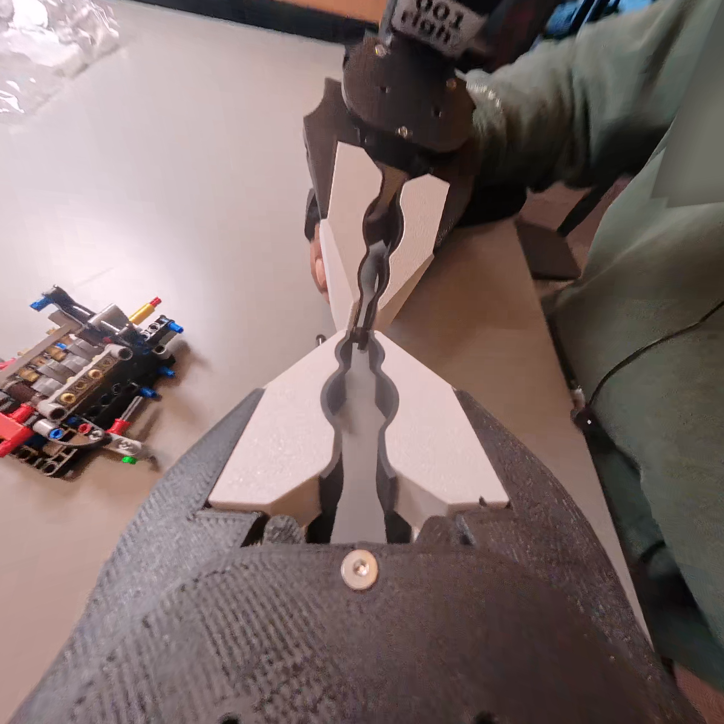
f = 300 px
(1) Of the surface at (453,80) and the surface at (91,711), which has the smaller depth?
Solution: surface at (91,711)
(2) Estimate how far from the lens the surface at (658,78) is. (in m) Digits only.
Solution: 0.251
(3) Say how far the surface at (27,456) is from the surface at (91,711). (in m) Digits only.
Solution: 0.194
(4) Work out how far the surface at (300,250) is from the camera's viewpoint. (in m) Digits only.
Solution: 0.271
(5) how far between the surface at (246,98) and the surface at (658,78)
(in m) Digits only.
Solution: 0.407
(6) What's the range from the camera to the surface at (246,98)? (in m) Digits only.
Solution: 0.363
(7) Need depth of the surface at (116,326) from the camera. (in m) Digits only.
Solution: 0.174
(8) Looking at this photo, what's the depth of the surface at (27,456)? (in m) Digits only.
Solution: 0.164
